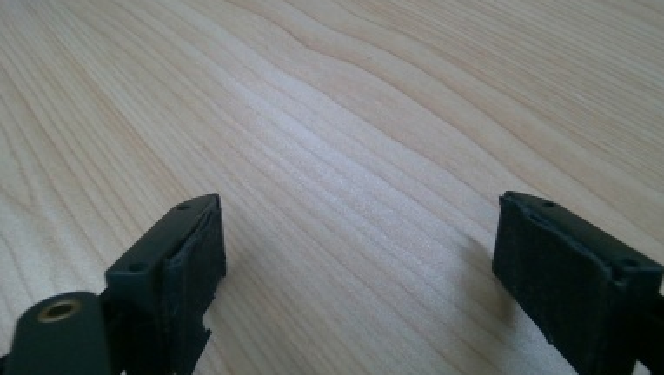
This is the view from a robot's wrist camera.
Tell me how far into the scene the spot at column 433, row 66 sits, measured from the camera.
142 mm
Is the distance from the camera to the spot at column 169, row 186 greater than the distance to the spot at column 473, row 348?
yes
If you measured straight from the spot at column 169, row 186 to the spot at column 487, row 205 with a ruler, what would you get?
97 mm
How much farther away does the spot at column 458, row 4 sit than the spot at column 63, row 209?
50 mm
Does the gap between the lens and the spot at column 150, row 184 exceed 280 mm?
no
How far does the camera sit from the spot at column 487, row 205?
114 mm
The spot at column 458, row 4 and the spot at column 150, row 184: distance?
142 mm
